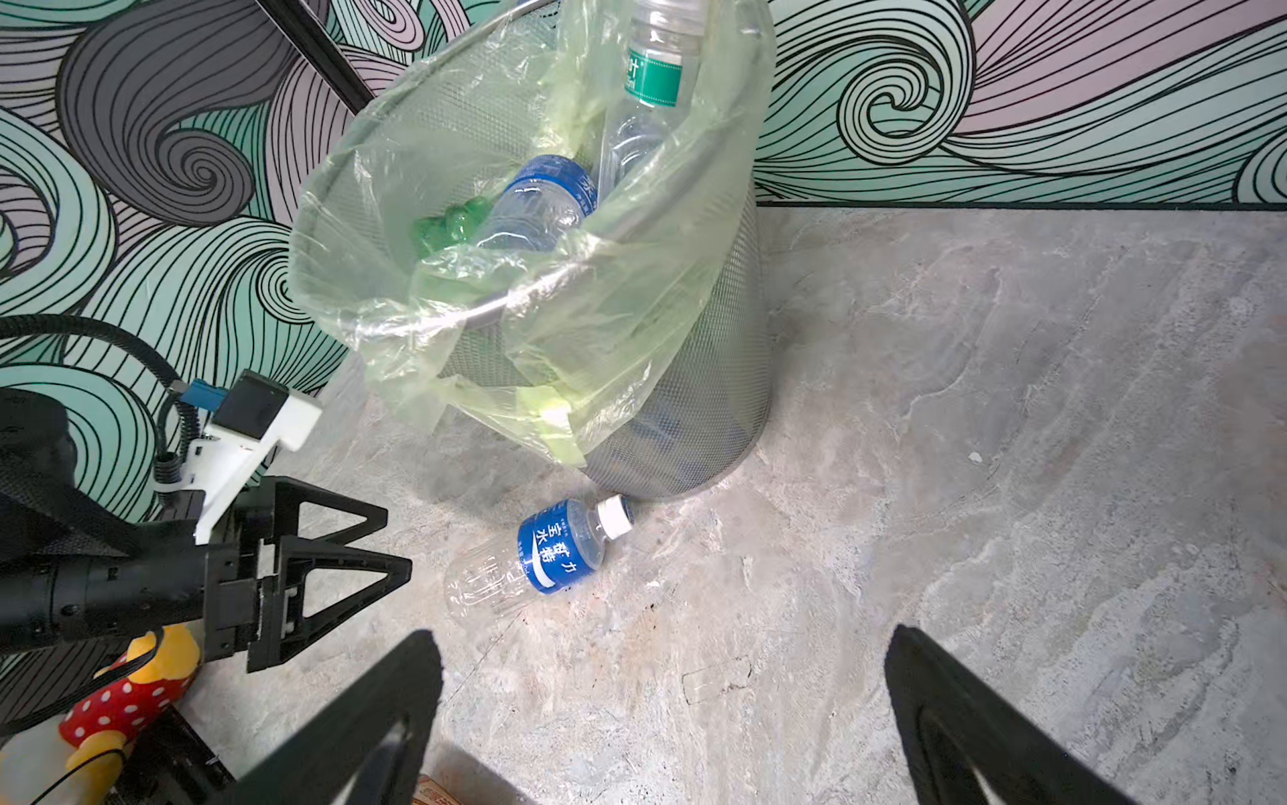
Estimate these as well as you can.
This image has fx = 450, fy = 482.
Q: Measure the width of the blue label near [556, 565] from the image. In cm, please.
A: about 4.5 centimetres
